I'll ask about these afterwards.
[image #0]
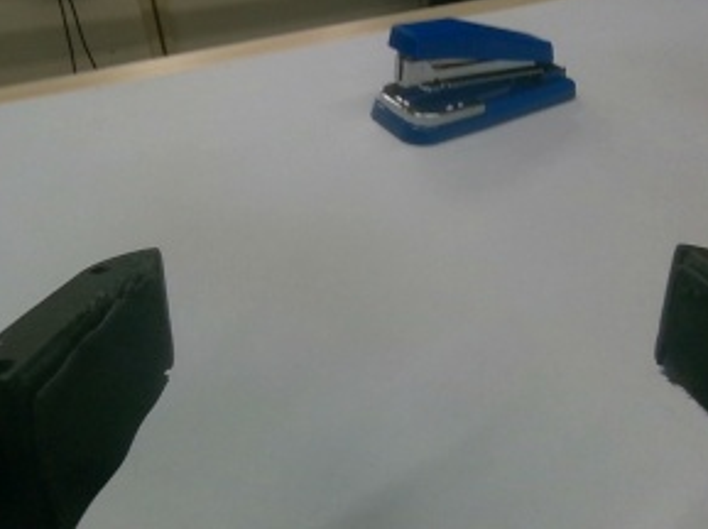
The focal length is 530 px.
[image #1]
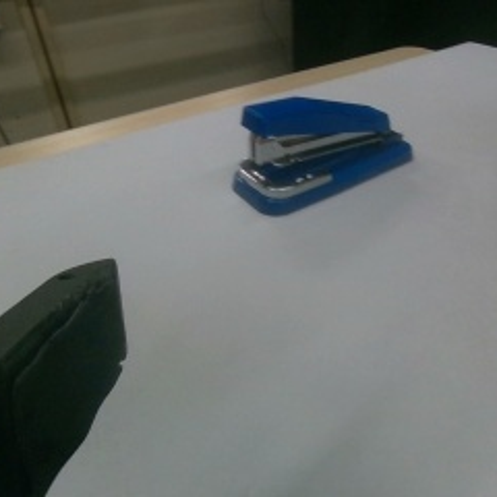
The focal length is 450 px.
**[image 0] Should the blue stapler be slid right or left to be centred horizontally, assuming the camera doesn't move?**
Left.

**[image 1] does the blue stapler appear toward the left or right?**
Right.

